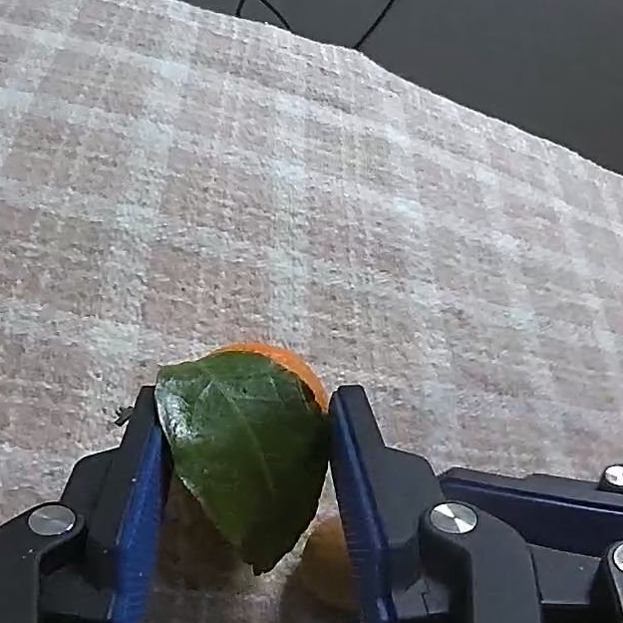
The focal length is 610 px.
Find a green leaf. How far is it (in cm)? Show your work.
Location: (244, 427)
Endpoints: (189, 362), (310, 522)
Size in pixels = √((310 − 189)² + (522 − 362)²) = 201 px
Real size ≈ 3.9 cm
Distance = focal length × real size ÷ size in pixels = 610 × 3.9 ÷ 201 = 11.8 cm
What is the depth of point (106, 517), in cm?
8.1
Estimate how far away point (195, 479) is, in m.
0.10
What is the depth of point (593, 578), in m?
0.07
